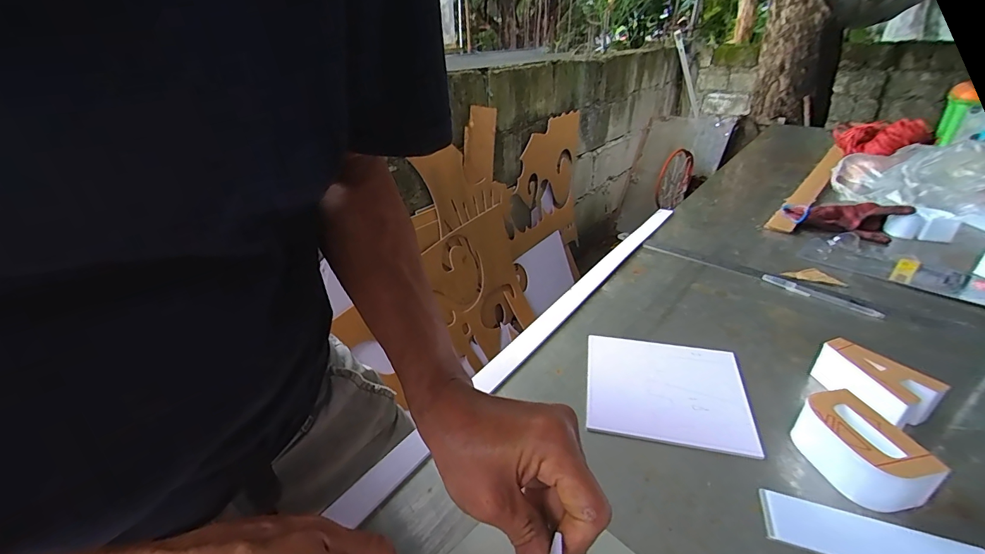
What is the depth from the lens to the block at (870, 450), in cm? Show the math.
Edges: (801, 409), (926, 502)
Physical size across the line of sight ≈ 12.8 cm
Apparent size = sqrt((926 - 801)^2 + (502 - 409)^2) = 156 px
Focal length ≈ 420 px
Distance = focal length * physical size / apparent size = 420 * 12.8 / 156 = 34.5 cm
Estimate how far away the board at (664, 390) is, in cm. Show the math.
Edges: (586, 386), (750, 407)
Physical size across the line of sight ≈ 16.8 cm
Apparent size = sqrt((750 - 586)^2 + (407 - 386)^2) = 165 px
Distance = focal length * physical size / apparent size = 420 * 16.8 / 165 = 42.8 cm
